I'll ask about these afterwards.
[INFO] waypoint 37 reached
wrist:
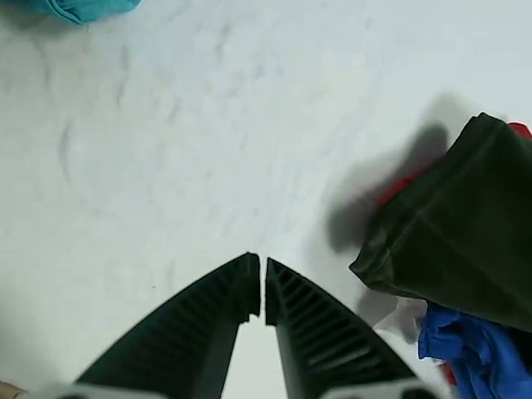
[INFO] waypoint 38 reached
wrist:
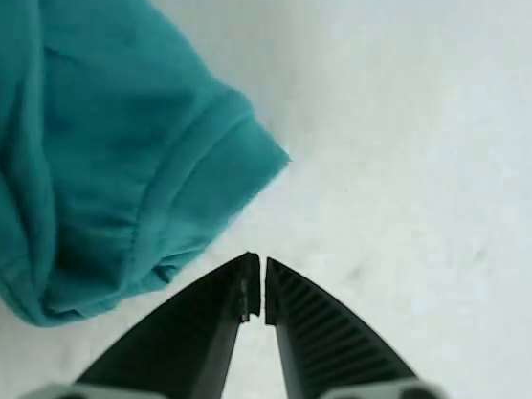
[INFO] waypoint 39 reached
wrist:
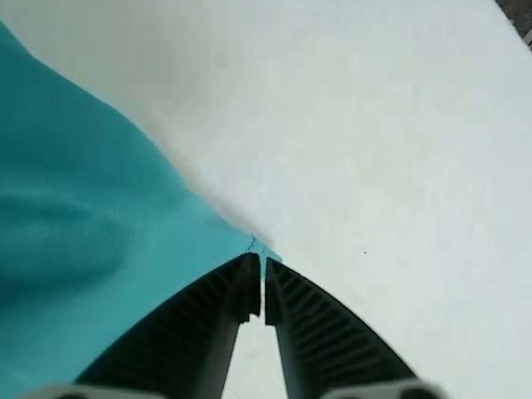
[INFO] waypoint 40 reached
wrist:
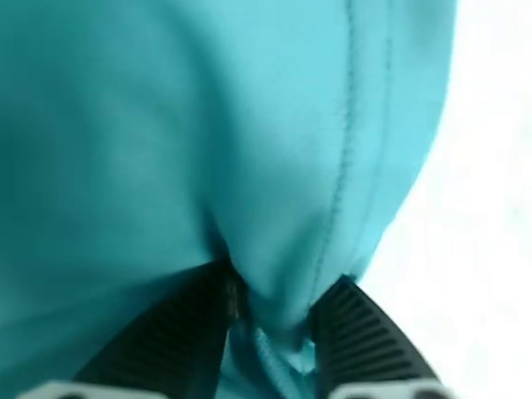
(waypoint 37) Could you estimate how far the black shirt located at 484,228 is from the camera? It's 9.8 inches away.
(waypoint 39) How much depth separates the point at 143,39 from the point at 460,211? Estimated 1.8 inches.
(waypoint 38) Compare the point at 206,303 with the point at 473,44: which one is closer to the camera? Closer: the point at 206,303
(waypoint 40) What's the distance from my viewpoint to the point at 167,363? Roughly 3.5 inches from the viewpoint.
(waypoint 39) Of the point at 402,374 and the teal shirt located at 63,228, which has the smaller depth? Should be the point at 402,374.
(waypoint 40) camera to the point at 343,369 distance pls Somewhere near 3.4 inches.
